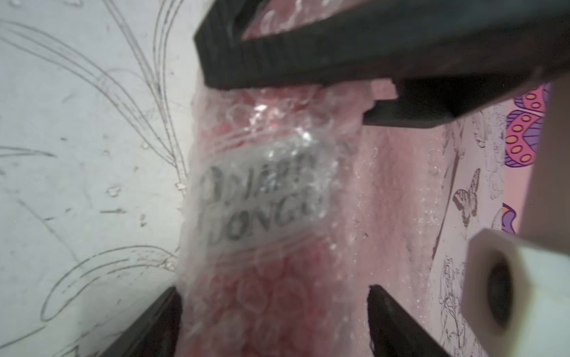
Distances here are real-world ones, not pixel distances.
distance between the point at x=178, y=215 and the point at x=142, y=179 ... 2 centimetres
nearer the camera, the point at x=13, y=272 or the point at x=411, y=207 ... the point at x=13, y=272
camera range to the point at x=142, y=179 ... 9 centimetres
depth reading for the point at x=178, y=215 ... 10 centimetres
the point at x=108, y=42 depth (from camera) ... 8 centimetres
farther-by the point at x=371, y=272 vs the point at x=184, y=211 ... 9 centimetres
